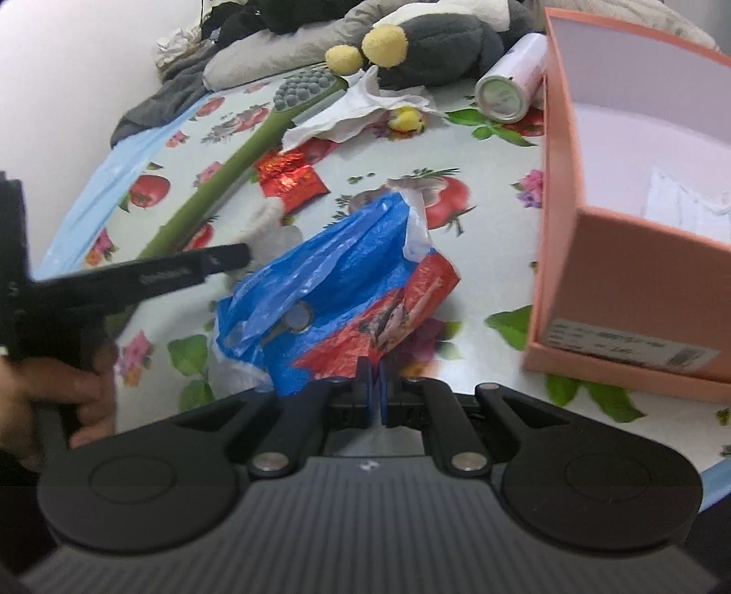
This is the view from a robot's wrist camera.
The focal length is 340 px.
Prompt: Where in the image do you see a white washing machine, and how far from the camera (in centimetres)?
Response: Not in the image.

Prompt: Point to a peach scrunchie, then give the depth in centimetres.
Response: Not in frame.

Prompt: Find the depth of the open orange box @ <640, 255>. Round it.
Response: 8 centimeters.

Prompt: From this vantage point, how far off is the spot at pixel <454, 87>? Round it.
Response: 37 centimeters.

